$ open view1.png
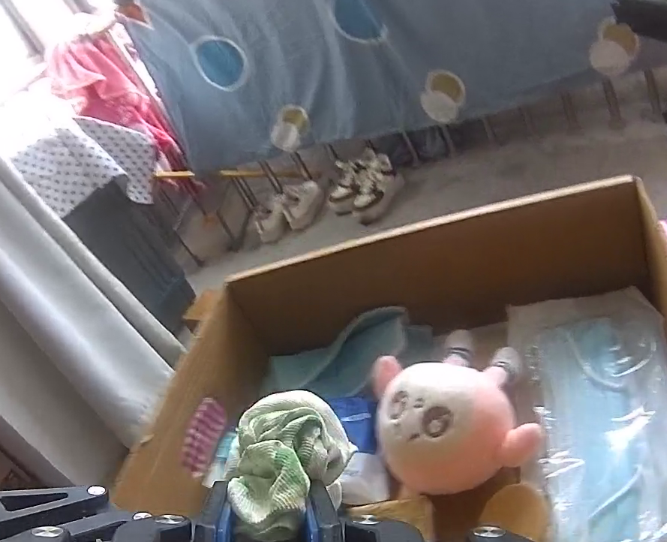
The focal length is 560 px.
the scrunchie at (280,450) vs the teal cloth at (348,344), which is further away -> The teal cloth
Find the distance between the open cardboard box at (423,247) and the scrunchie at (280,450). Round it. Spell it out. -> Thirty centimetres
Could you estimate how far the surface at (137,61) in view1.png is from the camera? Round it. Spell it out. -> One hundred ninety-six centimetres
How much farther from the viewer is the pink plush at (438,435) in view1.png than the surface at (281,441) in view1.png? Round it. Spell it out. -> Seventeen centimetres
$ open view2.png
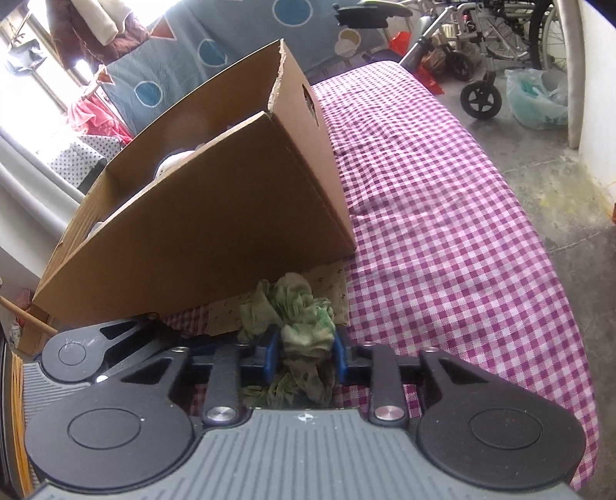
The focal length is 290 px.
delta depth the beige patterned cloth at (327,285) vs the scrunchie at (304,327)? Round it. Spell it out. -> Five centimetres
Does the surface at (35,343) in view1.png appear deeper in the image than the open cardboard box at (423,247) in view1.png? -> Yes
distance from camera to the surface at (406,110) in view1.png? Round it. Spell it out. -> One hundred seventy-two centimetres
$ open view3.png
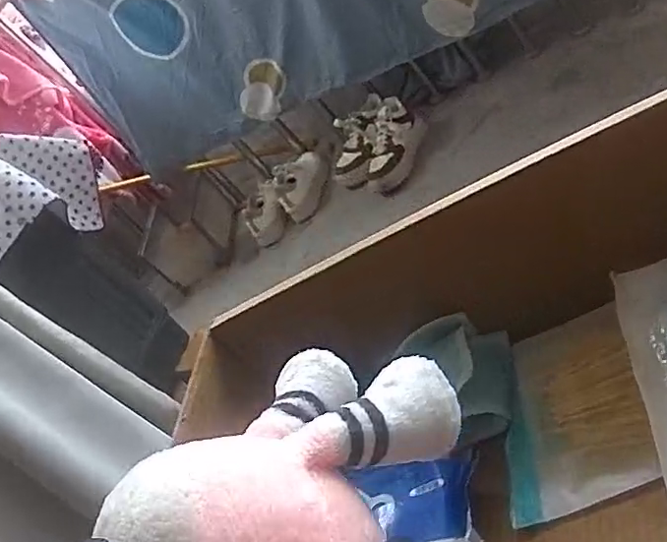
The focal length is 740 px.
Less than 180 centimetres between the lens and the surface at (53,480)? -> Yes
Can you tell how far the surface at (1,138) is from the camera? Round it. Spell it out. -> One hundred forty-eight centimetres
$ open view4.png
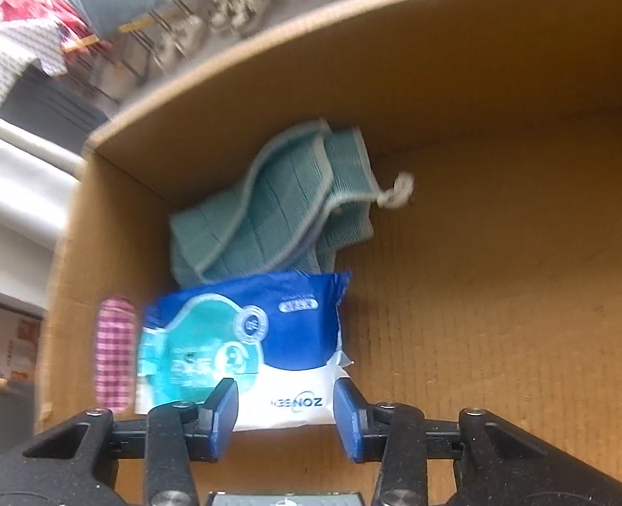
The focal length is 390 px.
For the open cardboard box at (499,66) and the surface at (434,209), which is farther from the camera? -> The surface at (434,209)
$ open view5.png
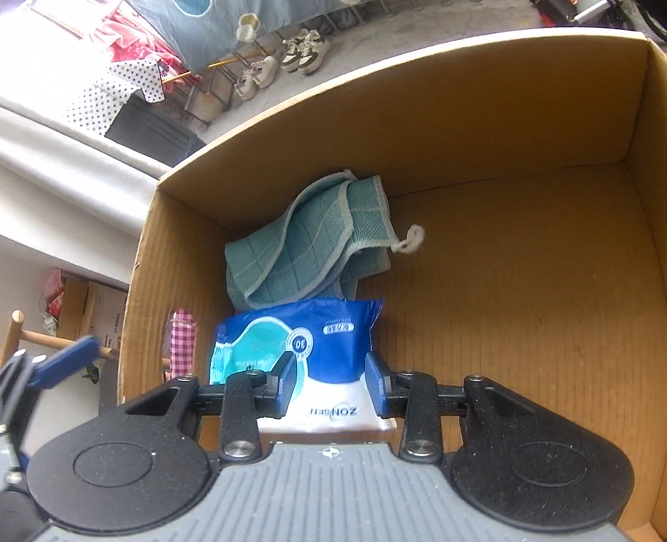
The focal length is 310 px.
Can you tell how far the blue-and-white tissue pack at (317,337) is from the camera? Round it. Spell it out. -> Eighteen centimetres
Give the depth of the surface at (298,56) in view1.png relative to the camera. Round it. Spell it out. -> One hundred seventy-one centimetres
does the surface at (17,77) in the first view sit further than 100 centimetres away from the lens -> Yes
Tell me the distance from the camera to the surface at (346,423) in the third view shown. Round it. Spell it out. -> Seventeen centimetres
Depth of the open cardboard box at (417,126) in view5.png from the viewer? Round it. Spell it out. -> Fifteen centimetres
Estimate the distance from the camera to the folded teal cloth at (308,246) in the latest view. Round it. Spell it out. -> Twenty-one centimetres
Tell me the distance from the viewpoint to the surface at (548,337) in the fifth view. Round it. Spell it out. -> Fifteen centimetres
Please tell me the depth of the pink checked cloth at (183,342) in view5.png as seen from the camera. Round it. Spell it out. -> Twenty-three centimetres
